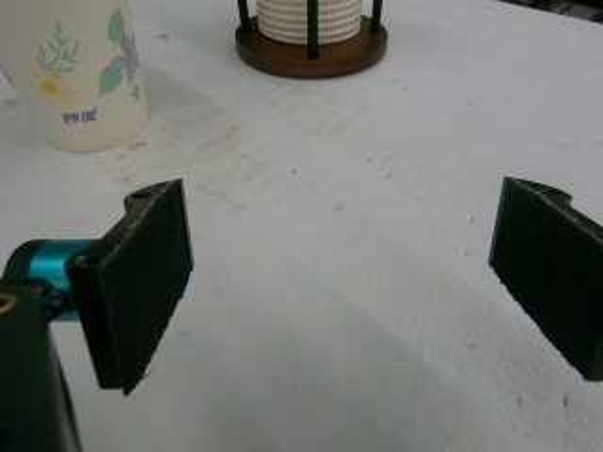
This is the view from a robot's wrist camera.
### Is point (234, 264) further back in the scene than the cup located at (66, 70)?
No.

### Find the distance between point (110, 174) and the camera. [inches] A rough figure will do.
8

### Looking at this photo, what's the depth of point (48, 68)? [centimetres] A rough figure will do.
17

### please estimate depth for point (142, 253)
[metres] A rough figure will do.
0.08

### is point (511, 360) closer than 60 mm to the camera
No.

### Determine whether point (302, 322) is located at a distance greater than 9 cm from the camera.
Yes.

